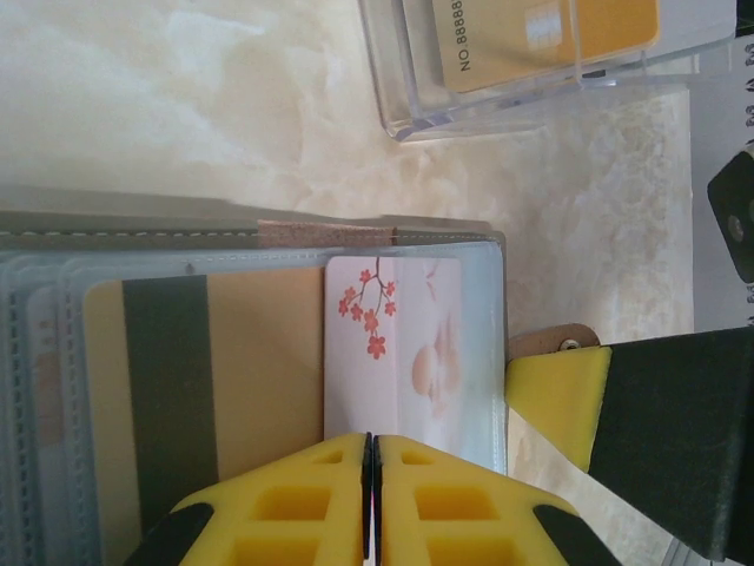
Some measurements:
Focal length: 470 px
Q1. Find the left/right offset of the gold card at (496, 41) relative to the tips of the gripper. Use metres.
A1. 0.034 m right

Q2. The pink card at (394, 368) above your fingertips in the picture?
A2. Yes

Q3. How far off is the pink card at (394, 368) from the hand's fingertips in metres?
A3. 0.022 m

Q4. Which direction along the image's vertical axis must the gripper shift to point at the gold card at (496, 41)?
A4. Up

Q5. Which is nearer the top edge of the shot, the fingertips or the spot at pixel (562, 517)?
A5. The fingertips

